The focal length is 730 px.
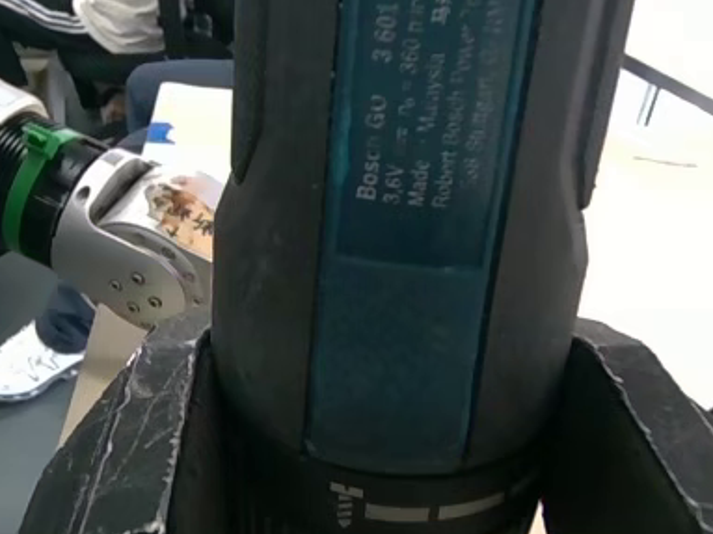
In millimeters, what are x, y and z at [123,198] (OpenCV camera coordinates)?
(-88, -26, 274)

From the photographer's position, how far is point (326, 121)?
6.1 centimetres

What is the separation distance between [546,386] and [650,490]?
14 mm

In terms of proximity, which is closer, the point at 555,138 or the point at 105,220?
the point at 555,138

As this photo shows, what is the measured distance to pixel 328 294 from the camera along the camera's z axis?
6.5 centimetres

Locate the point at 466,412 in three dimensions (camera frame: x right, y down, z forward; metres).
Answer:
(0.010, 0.013, 0.069)

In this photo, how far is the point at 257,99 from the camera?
6.3 centimetres

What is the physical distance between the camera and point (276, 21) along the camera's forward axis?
6.1 centimetres

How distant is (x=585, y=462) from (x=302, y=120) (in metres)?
0.044

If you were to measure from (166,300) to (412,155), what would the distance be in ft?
0.745

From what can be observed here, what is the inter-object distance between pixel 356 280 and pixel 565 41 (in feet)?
0.086

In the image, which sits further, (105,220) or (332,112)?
(105,220)

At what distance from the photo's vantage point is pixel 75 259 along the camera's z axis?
0.278 metres

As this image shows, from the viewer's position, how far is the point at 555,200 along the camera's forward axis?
0.064m

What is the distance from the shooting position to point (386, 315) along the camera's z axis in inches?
2.55

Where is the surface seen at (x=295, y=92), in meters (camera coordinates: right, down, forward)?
(-0.005, -0.015, 0.061)

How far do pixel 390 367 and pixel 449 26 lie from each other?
0.098ft

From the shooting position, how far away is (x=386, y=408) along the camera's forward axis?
0.224ft

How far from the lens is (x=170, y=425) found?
0.209 feet
